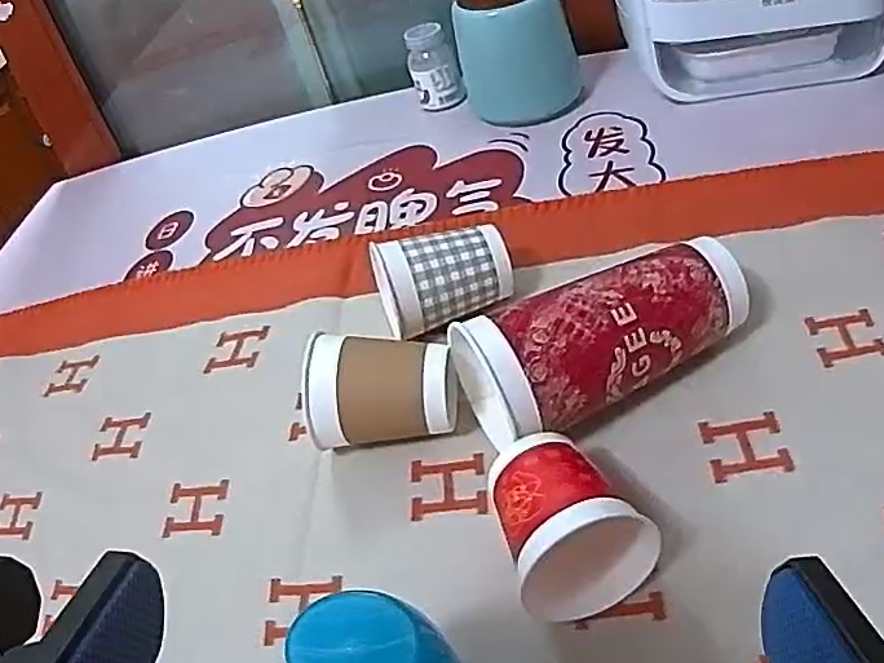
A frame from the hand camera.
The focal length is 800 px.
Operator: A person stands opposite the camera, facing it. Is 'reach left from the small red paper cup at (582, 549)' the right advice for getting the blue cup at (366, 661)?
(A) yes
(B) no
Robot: (B)
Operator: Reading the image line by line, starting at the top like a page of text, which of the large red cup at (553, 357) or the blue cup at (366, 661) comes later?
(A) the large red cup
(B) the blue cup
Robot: (B)
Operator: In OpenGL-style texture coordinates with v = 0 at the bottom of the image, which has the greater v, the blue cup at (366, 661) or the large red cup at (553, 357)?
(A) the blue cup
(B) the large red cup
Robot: (B)
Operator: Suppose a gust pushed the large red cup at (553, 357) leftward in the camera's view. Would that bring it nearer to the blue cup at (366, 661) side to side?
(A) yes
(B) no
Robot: (A)
